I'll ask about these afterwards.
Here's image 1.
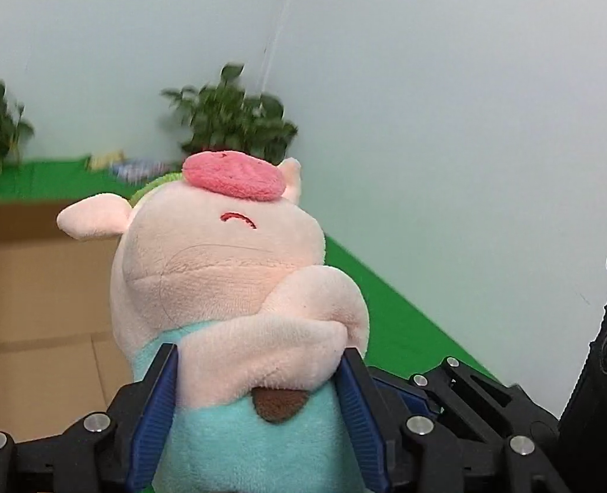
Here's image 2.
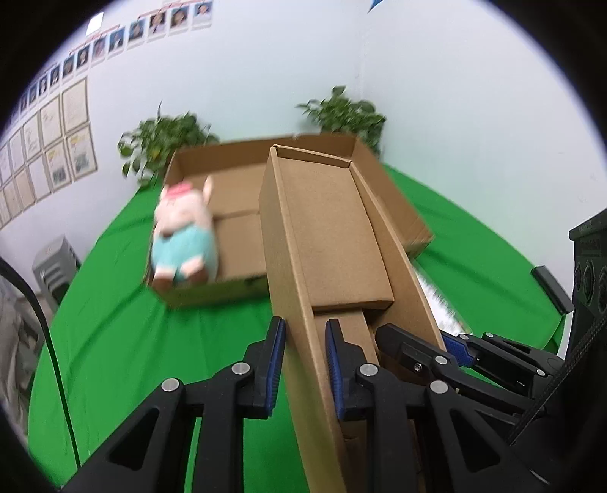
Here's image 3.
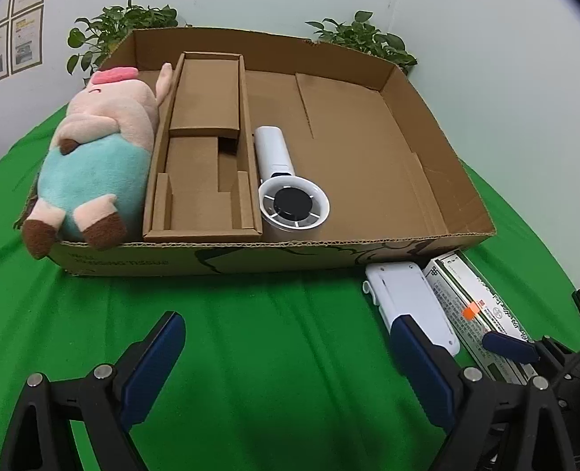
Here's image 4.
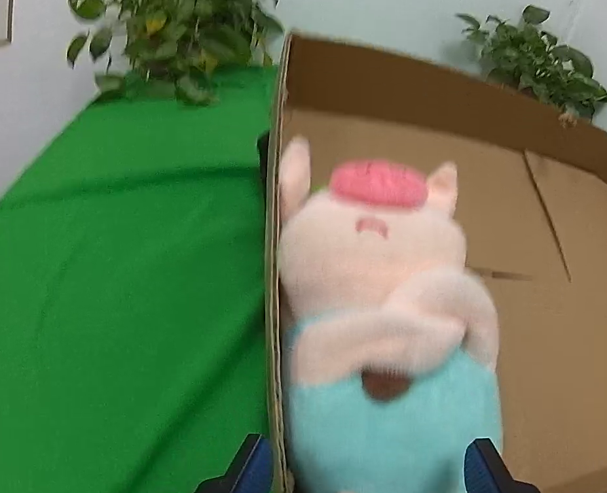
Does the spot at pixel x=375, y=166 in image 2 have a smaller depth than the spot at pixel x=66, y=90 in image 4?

yep

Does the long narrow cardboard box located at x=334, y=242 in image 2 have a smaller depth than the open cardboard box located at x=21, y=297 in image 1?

yep

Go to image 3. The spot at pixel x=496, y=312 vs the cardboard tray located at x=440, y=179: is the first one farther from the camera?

nope

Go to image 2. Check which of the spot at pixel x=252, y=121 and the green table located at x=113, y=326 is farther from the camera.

the spot at pixel x=252, y=121

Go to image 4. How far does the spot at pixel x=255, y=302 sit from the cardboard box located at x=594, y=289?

around 31.0 centimeters

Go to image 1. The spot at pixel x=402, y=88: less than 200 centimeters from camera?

yep

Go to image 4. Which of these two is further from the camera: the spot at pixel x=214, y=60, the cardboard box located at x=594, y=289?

the spot at pixel x=214, y=60

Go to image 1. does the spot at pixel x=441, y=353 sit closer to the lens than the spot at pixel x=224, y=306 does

nope

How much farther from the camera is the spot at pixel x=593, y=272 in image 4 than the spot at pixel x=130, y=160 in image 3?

16.2 centimeters

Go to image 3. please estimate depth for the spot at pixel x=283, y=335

around 19.9 centimeters

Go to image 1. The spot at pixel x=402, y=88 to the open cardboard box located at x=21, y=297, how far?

around 87.1 centimeters

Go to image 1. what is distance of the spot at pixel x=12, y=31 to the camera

around 67.6 centimeters

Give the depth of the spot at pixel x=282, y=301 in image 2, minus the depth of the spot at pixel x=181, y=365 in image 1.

3.4 centimeters

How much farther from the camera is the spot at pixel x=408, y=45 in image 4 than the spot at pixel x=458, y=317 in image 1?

28.6 centimeters

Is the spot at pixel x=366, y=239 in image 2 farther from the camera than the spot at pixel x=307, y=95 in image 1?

nope

